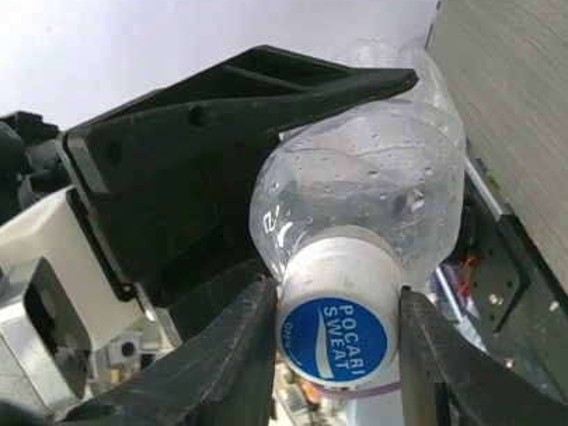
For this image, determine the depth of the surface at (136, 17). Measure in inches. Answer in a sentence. The surface at (136, 17) sits 27.8 in from the camera.
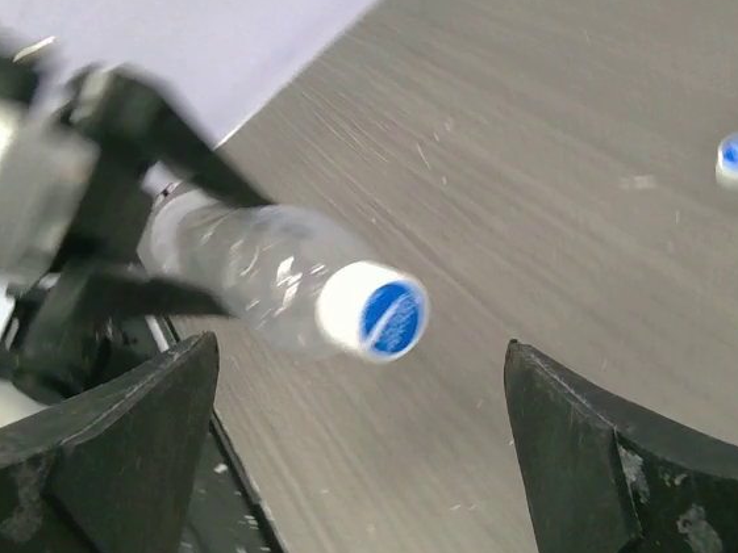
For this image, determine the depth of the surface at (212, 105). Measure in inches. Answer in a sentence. The surface at (212, 105) sits 29.3 in from the camera.
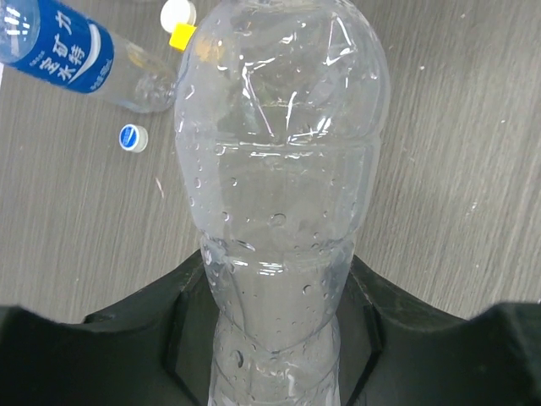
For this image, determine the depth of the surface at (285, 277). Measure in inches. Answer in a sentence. The surface at (285, 277) sits 3.6 in from the camera.
